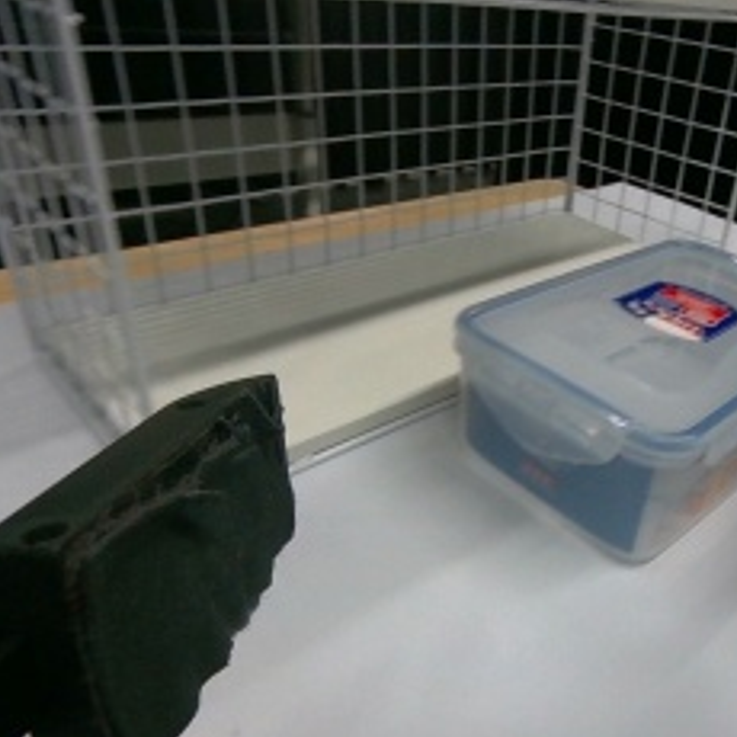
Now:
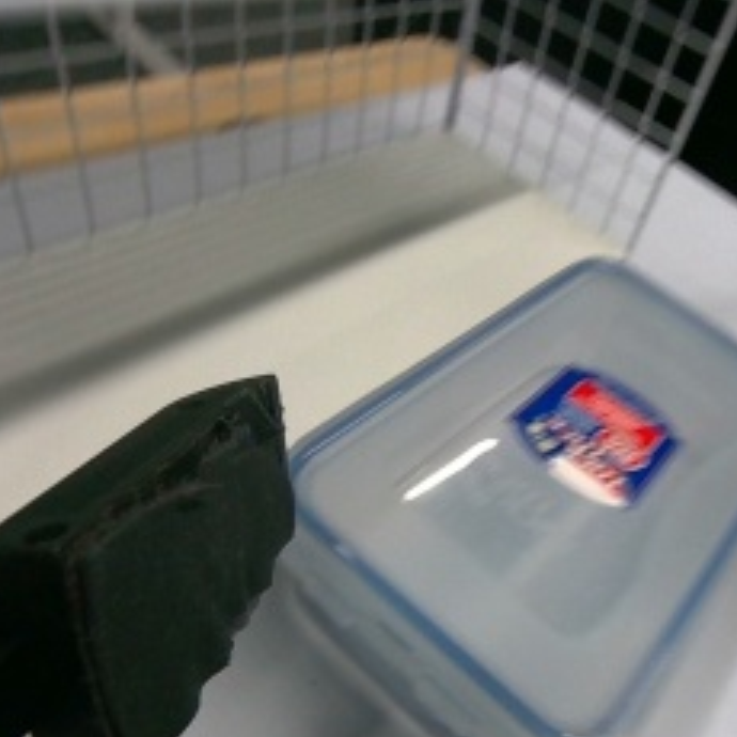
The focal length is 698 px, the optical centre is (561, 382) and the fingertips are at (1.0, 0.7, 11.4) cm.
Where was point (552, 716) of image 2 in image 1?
[649, 425]
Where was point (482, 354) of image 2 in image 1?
[593, 274]
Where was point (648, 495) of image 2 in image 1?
[720, 337]
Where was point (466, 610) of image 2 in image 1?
[585, 375]
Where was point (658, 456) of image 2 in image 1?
[728, 321]
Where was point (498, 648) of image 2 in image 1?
[609, 393]
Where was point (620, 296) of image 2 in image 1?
[697, 256]
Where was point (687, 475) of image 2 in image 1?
out of view
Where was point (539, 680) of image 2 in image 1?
[639, 410]
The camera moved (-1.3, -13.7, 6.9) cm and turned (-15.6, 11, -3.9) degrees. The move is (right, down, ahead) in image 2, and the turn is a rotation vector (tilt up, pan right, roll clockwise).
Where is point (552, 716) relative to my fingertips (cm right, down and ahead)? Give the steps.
Match in image 1: (649, 425)
Lens distortion: small
Corrected for the turn = (649, 425) rotated by (15.6, -11, 3.9) degrees = (518, 234)
Disparity in y = 234 - 716 = -482 px
Pixels from centre = 234 - 382 = -148 px
Depth = (focal length * move down - pixels from centre * move ahead) / disparity = (698 * (-13.7) - (-148) * 6.9) / (-482) = (-9562.6 - (-1021.2)) / (-482) = -8541.4 / (-482) = 17.7 cm
Right of the camera = (x - centre x) * depth / focal length = (552 - 561) * 17.7 / 698 = -0.2 cm
Down from the camera = (y - centre y) * depth / focal length = (716 - 382) * 17.7 / 698 = 8.5 cm
Offset = (right, down, depth) - fingertips = (-0.2, 8.5, 17.7) - (1.0, 0.7, 11.4) = (-1.2, 7.8, 6.3) cm
Between the fingers? no
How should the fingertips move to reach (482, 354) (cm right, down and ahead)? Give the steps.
Match in image 1: (593, 274)
Lens distortion: small
Corrected for the turn = (593, 274) rotated by (15.6, -11, 3.9) degrees = (469, 61)
Disparity in y = 61 - 354 = -293 px
Pixels from centre = 61 - 382 = -321 px
Depth = (focal length * move down - pixels from centre * move ahead) / disparity = (698 * (-13.7) - (-321) * 6.9) / (-293) = (-9562.6 - (-2214.9)) / (-293) = -7347.7 / (-293) = 25.1 cm
Right of the camera = (x - centre x) * depth / focal length = (482 - 561) * 25.1 / 698 = -2.8 cm
Down from the camera = (y - centre y) * depth / focal length = (354 - 382) * 25.1 / 698 = -1.0 cm
Offset = (right, down, depth) - fingertips = (-2.8, -1.0, 25.1) - (1.0, 0.7, 11.4) = (-3.8, -1.7, 13.7) cm
Between the fingers? no
